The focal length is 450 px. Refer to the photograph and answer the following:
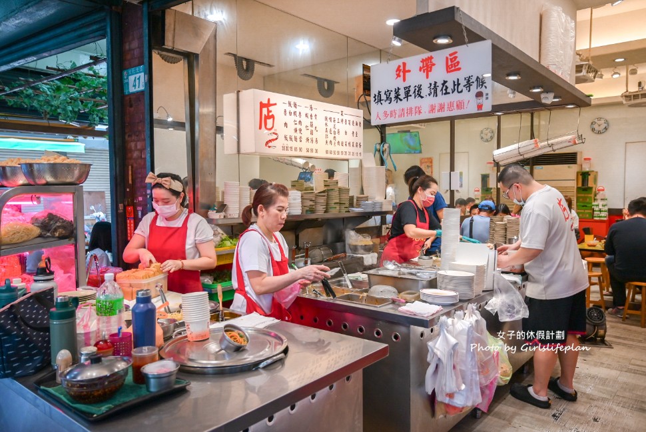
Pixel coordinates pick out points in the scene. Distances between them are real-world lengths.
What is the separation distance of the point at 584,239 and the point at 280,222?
23.8ft

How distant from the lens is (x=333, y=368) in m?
1.68

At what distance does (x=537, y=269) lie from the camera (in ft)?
11.4

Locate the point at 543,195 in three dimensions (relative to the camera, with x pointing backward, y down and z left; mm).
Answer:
(-3424, -154, -1666)

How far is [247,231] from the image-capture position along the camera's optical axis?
2.56 meters

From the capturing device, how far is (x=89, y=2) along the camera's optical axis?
3.83 m

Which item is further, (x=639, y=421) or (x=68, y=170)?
(x=639, y=421)

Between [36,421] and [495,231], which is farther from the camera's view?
[495,231]

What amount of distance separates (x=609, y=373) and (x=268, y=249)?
3.68 metres

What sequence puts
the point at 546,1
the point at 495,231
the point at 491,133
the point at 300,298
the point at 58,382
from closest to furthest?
the point at 58,382 < the point at 300,298 < the point at 546,1 < the point at 495,231 < the point at 491,133

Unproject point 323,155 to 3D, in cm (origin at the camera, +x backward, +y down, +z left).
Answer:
(-522, -70, 0)

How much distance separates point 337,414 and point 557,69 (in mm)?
4104

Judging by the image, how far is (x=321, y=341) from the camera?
1976 mm

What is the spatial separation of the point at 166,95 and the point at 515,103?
13.6 feet

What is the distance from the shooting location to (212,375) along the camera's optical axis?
162 centimetres

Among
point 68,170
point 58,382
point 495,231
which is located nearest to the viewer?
point 58,382

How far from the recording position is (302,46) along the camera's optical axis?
612 centimetres

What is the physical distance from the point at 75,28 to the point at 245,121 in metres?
1.80

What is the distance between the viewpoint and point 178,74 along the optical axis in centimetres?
412

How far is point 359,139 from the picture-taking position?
579 centimetres

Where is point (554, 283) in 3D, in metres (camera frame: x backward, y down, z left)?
(-3.42, 0.51, -1.75)

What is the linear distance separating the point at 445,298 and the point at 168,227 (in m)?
2.01

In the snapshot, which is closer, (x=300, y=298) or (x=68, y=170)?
(x=68, y=170)
